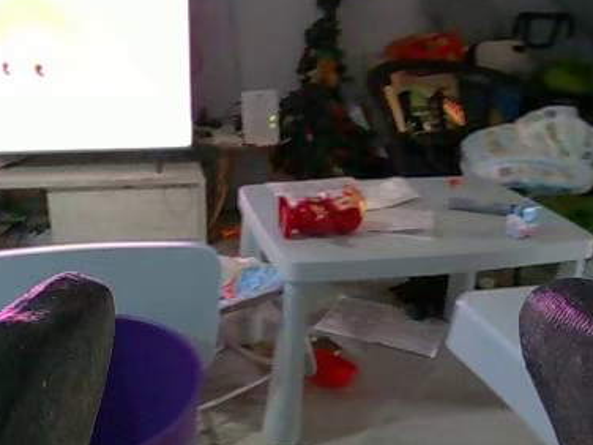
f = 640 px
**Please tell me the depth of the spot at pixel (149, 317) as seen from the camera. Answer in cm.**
90.2 centimeters.

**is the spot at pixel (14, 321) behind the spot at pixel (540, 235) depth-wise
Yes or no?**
No.

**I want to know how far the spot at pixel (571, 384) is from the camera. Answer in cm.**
8.9 centimeters.

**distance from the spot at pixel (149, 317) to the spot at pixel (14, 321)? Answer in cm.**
85.3 centimeters.

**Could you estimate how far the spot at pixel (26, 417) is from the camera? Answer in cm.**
6.5 centimeters.

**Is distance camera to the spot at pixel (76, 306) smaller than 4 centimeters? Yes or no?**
No.

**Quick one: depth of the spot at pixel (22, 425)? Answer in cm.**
6.4 centimeters.

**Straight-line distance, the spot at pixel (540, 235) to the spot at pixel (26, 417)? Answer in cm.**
149.4 centimeters.

